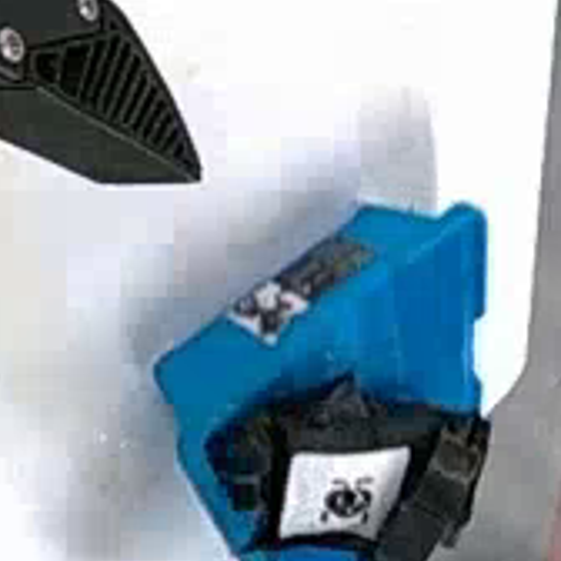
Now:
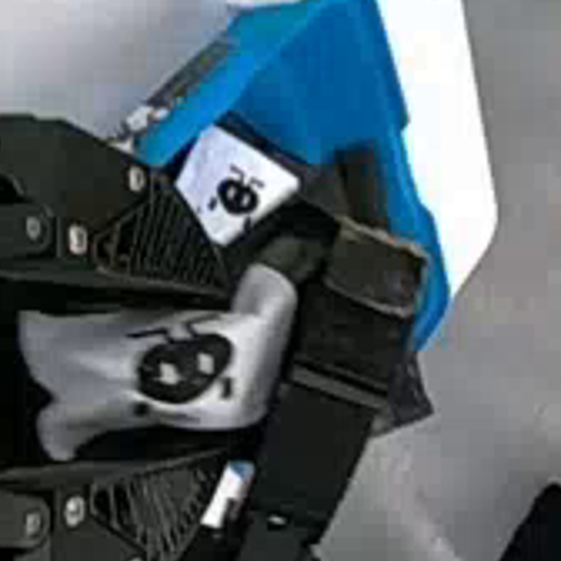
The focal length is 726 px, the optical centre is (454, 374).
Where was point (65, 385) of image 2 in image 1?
out of view
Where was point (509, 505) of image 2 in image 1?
out of view
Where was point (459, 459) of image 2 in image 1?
hidden
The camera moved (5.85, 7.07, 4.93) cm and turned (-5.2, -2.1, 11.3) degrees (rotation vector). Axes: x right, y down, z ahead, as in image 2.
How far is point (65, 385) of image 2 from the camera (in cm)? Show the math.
Same point in image 1: out of view, so can't triangulate
Depth ≈ 17.4 cm
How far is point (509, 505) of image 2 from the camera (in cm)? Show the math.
Same point in image 1: out of view, so can't triangulate
Depth ≈ 448.3 cm
